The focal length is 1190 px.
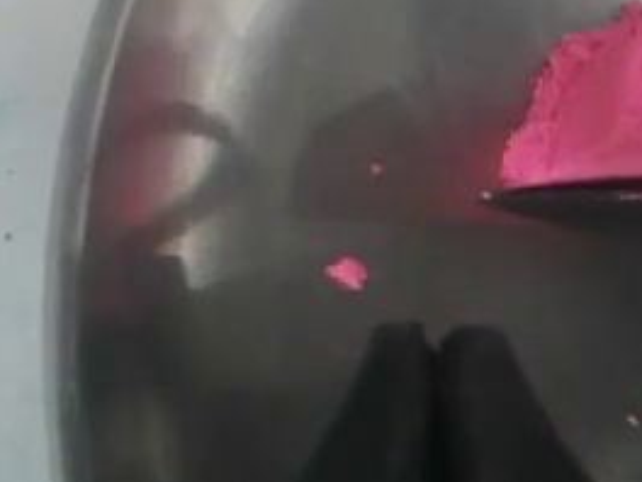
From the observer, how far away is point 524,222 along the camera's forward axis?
0.600ft

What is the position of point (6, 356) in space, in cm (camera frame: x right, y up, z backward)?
(-4.1, -1.5, -16.4)

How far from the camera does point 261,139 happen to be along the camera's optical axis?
0.563ft

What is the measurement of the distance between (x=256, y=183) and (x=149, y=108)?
0.020m

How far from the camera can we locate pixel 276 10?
0.175 metres

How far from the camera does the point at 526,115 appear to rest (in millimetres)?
188

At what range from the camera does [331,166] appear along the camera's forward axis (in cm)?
17.7

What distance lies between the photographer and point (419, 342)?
0.113m

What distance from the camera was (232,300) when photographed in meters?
0.166

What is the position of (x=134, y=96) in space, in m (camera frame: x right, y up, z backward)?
(-0.024, 0.019, -0.158)

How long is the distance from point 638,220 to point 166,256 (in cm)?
7.7

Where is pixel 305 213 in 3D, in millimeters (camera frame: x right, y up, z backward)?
(-2, 4, -174)

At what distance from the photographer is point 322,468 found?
0.091m

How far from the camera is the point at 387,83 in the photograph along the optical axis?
182mm

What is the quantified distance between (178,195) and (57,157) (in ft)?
0.054

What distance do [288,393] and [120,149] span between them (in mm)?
40

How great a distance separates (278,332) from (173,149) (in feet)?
0.095

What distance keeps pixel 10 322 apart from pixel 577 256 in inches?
3.26
